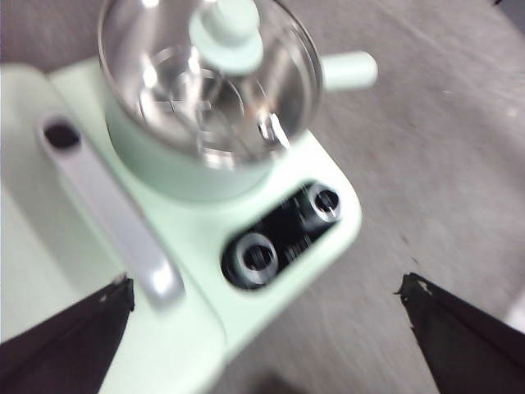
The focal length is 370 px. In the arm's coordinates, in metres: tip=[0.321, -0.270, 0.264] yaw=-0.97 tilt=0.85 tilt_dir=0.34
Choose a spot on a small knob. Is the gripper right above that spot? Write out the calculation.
Small knob: at (227, 34)
Going straight down, the gripper lands at: (209, 335)
Error right in the picture ≈ -0.013 m (measured parallel to the ground, though from here the point appears right of the landing spot)
Error up in the picture ≈ 0.164 m
Picture right, in the arm's axes = (cos(yaw), sin(yaw)) = (cos(-0.97), sin(-0.97)) = (0.565, -0.825)
Picture up, in the arm's axes = (-sin(yaw), cos(yaw)) = (0.825, 0.565)
Move = error right × picture right + error up × picture up = -0.013 × (0.565, -0.825) + 0.164 × (0.825, 0.565) = (0.128, 0.103) m
Target = tip + move = (0.321, -0.270) + (0.128, 0.103) = (0.449, -0.167) m
Distance to move = √(0.128² + 0.103²) = 0.164 m
Lined up (within 0.02 m)? 0.164 ≥ 0.02, so no
